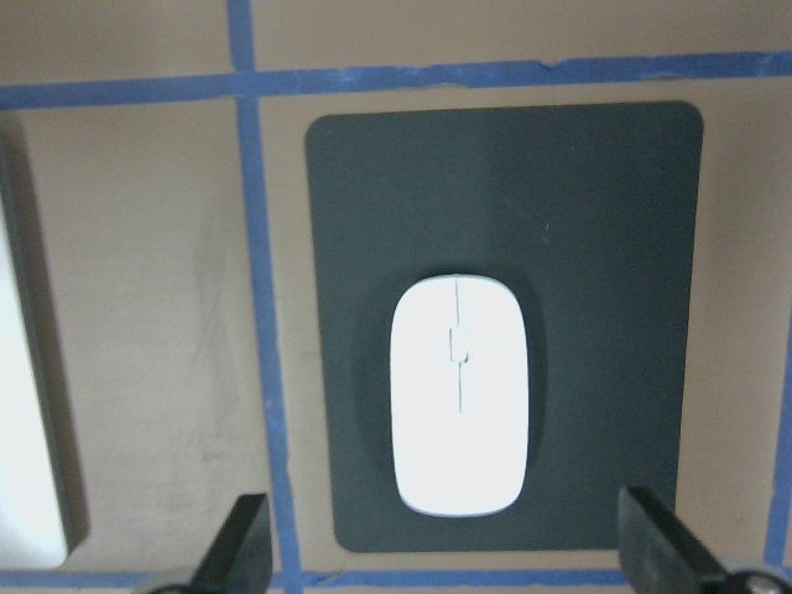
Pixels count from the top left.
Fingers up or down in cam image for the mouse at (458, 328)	up
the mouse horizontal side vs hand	right
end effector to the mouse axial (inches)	3.2
